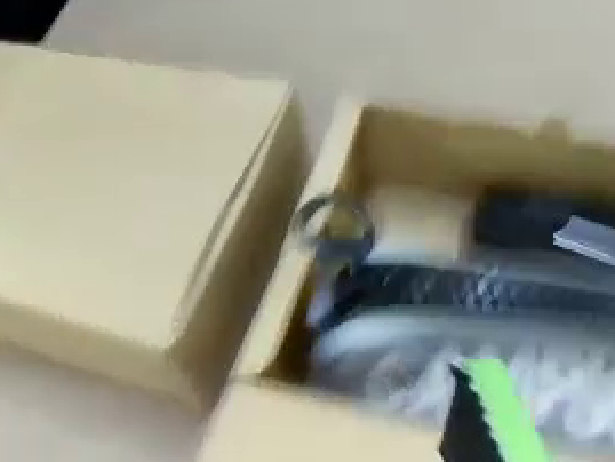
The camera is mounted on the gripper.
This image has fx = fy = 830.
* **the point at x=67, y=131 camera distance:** 0.473 meters
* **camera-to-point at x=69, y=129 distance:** 0.473 meters
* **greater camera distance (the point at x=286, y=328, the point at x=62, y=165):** The point at x=62, y=165
